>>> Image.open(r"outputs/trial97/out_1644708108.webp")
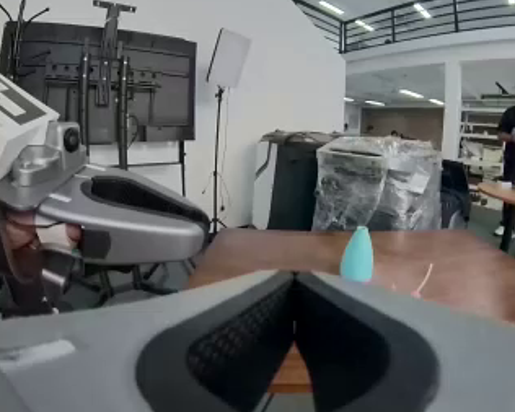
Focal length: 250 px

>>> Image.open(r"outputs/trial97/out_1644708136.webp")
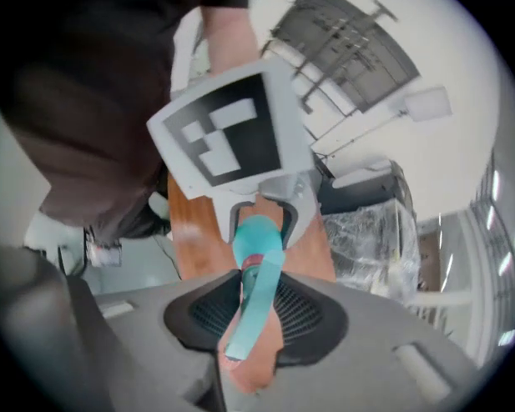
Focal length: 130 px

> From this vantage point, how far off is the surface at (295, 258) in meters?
0.44
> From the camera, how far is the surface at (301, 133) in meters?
0.07
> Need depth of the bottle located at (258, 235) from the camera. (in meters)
0.15
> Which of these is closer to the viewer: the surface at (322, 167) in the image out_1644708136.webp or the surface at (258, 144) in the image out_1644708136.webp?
surface at (258, 144) in the image out_1644708136.webp
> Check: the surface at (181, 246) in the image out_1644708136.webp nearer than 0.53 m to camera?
yep
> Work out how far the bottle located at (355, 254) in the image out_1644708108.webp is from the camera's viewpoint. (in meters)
0.57
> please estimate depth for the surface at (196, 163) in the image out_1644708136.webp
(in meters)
0.08
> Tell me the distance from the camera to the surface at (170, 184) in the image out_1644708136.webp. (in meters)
0.33
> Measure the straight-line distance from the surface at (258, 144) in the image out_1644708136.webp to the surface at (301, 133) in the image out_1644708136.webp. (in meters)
0.03
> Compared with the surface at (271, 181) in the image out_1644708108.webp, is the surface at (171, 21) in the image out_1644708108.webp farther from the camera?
nope
